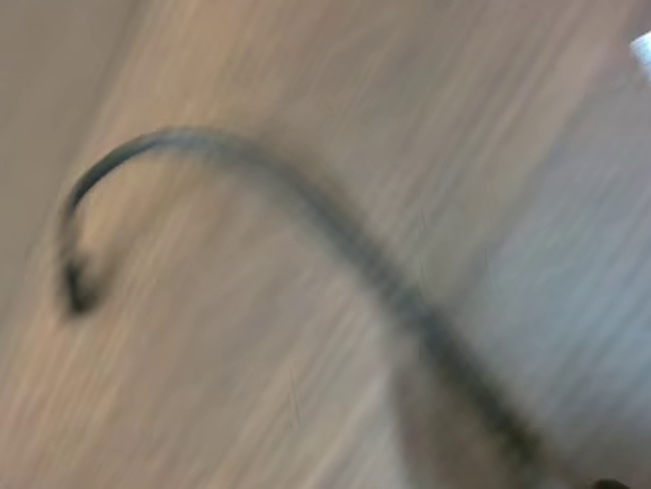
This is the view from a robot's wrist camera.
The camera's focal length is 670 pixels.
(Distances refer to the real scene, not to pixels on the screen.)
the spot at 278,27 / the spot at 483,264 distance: 4 inches
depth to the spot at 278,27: 8 inches
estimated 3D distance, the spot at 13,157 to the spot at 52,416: 4 inches
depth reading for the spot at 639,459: 6 inches
